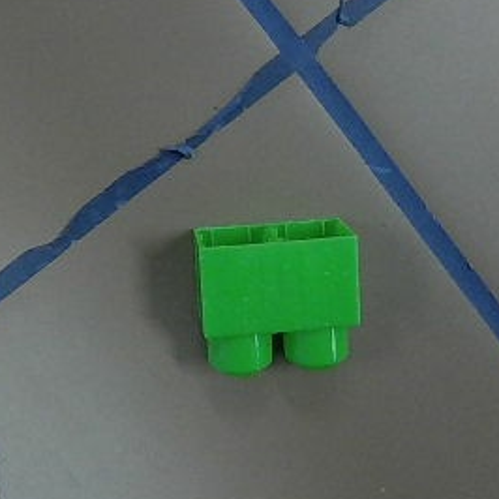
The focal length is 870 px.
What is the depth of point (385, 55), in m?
0.361
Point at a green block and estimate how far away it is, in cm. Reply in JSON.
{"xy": [287, 274], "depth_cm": 33.8}
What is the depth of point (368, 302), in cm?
37.6
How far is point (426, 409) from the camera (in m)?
0.385
